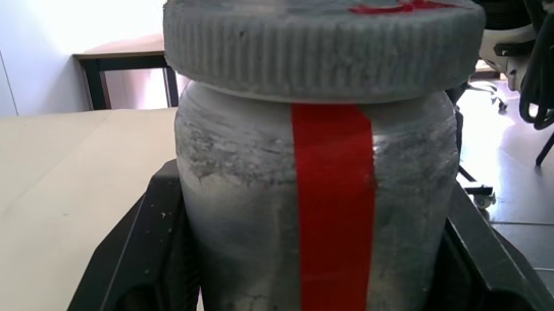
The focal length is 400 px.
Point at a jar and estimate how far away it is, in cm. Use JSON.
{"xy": [316, 122], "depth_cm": 5.5}
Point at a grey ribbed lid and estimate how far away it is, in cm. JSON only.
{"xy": [409, 62], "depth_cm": 5.4}
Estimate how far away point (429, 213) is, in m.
0.060
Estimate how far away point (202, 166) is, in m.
0.061
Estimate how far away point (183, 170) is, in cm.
6.5
